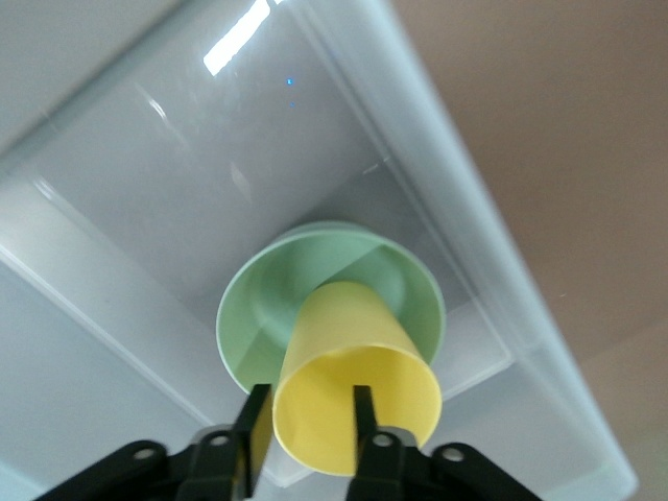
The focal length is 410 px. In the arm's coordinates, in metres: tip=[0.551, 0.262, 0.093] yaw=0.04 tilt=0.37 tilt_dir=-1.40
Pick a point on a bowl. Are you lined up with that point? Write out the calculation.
Bowl: at (296, 287)
Going straight down, the gripper lands at: (311, 319)
Error right in the picture ~ -0.010 m
Error up in the picture ~ -0.004 m
Picture right, in the arm's axes = (cos(yaw), sin(yaw)) = (cos(0.04), sin(0.04)) = (0.999, 0.040)
Picture up, in the arm's axes = (-sin(yaw), cos(yaw)) = (-0.040, 0.999)
Move = error right * picture right + error up * picture up = -0.010 * (0.999, 0.040) + (-0.004) * (-0.040, 0.999) = (-0.010, -0.004) m
New position = tip + move = (0.551, 0.262) + (-0.010, -0.004) = (0.541, 0.258) m
Distance to move = sqrt((-0.010)**2 + (-0.004)**2) = 0.011 m
Lined up (within 0.02 m)? 0.011 < 0.02, so yes
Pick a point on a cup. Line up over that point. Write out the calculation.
Cup: at (350, 360)
Going straight down, the gripper lands at: (311, 319)
Error right in the picture ~ 0.021 m
Error up in the picture ~ -0.036 m
Picture right, in the arm's axes = (cos(yaw), sin(yaw)) = (cos(0.04), sin(0.04)) = (0.999, 0.040)
Picture up, in the arm's axes = (-sin(yaw), cos(yaw)) = (-0.040, 0.999)
Move = error right * picture right + error up * picture up = 0.021 * (0.999, 0.040) + (-0.036) * (-0.040, 0.999) = (0.022, -0.035) m
New position = tip + move = (0.551, 0.262) + (0.022, -0.035) = (0.573, 0.227) m
Distance to move = sqrt(0.022**2 + (-0.035)**2) = 0.041 m
Lined up to begin with (within 0.02 m)? 0.041 >= 0.02, so no
